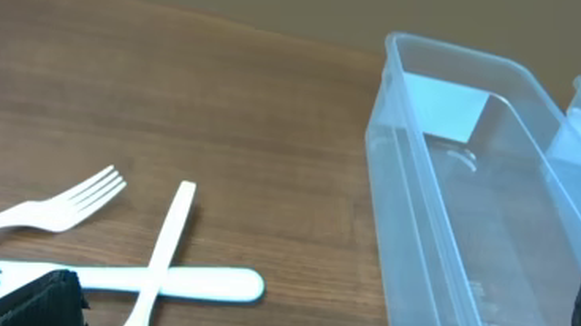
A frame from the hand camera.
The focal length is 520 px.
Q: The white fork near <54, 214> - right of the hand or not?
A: No.
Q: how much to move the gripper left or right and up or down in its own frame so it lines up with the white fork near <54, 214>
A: Left: 16 centimeters / down: 11 centimeters.
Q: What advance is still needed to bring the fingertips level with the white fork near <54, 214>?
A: 17 centimeters.
